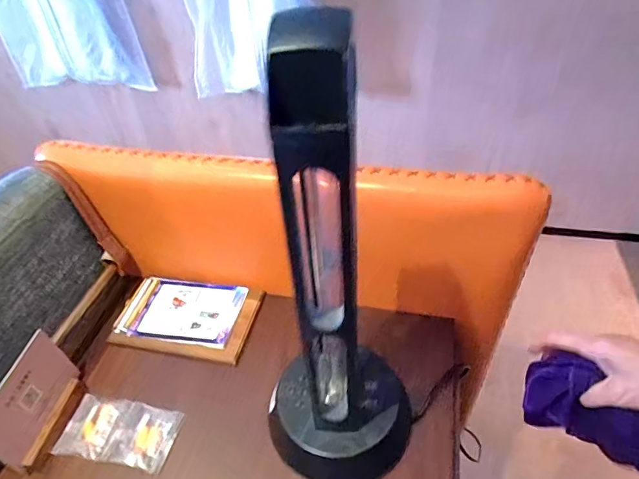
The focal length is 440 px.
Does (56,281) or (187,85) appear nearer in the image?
(56,281)

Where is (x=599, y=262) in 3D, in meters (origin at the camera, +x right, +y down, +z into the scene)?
(1.179, 0.097, 1.861)

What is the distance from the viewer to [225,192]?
54.9 centimetres

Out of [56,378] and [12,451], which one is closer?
[12,451]

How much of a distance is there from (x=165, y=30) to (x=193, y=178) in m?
1.24

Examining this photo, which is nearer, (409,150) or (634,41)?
(634,41)

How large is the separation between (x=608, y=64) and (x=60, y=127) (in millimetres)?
2037

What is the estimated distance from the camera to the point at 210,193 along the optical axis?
551 mm

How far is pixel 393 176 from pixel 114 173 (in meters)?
0.34

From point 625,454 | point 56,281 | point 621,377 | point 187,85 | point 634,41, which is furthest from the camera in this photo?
point 187,85

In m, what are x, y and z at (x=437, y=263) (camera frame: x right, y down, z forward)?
(0.141, 0.029, 0.530)

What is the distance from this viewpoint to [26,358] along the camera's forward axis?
48.1 centimetres

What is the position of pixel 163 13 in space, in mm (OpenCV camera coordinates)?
(-526, -761, 1489)

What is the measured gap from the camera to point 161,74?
1658mm

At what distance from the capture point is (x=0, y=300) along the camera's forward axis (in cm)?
48.9

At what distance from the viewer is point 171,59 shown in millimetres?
1608

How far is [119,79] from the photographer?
168.9 centimetres

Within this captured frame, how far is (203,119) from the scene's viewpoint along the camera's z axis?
1811 millimetres

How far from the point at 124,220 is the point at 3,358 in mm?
213

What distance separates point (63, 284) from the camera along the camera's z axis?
1.914 ft

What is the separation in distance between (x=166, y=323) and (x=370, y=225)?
1.013 ft

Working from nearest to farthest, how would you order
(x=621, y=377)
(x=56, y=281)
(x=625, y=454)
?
1. (x=621, y=377)
2. (x=625, y=454)
3. (x=56, y=281)

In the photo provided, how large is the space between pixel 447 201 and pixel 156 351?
16.07 inches
